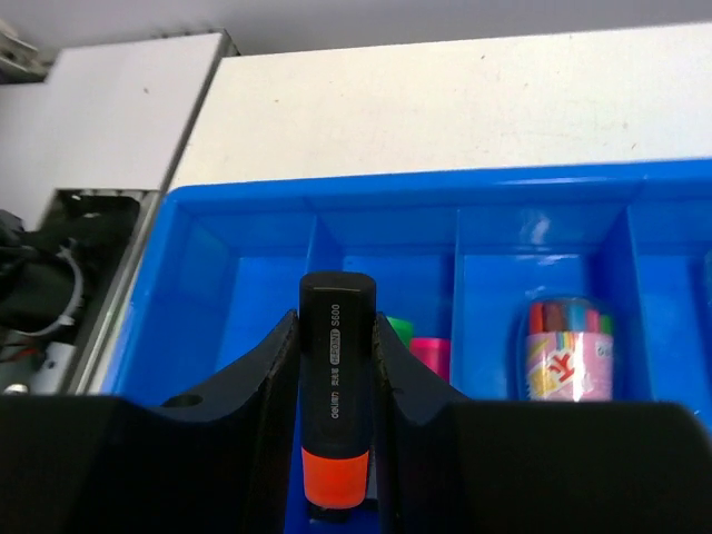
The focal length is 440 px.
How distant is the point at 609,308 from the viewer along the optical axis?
0.22 meters

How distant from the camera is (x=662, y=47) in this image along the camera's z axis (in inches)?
12.37

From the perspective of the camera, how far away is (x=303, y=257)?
315mm

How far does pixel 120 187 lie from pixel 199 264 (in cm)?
17.8

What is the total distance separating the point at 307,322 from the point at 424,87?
0.28m

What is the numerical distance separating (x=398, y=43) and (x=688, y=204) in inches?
12.20

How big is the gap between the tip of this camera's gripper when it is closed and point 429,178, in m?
0.10

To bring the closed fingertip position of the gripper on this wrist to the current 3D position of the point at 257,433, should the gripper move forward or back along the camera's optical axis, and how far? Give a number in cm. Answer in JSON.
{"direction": "back", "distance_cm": 7.3}

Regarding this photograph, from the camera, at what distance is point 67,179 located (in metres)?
0.42

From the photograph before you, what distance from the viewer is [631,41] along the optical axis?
1.060 ft

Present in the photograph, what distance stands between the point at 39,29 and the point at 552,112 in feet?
1.86

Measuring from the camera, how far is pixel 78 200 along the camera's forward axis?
397 mm

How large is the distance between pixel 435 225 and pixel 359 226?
45mm

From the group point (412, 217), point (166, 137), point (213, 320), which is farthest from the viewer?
point (166, 137)

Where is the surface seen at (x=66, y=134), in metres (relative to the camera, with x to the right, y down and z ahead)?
(-0.302, -0.146, 0.449)

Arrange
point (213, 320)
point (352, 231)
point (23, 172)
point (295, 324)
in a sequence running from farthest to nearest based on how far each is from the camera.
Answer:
1. point (23, 172)
2. point (213, 320)
3. point (352, 231)
4. point (295, 324)

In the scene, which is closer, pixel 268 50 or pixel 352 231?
pixel 352 231

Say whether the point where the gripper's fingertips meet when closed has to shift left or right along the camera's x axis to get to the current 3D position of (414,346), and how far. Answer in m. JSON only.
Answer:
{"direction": "right", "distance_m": 0.039}

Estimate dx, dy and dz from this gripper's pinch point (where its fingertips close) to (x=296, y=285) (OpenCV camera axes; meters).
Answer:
(-0.036, -0.008, 0.158)

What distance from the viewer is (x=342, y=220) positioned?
25.9cm

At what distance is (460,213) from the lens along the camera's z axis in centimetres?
23.3

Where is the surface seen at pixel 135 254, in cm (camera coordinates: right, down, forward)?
(-18.5, -1.6, 36.2)

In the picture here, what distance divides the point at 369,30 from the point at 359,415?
0.39 m

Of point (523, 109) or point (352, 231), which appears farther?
point (523, 109)

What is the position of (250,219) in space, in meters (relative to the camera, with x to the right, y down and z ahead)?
(-0.065, -0.033, 0.270)

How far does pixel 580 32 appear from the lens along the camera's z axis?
1.111 feet

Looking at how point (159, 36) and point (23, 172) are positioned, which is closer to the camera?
point (23, 172)
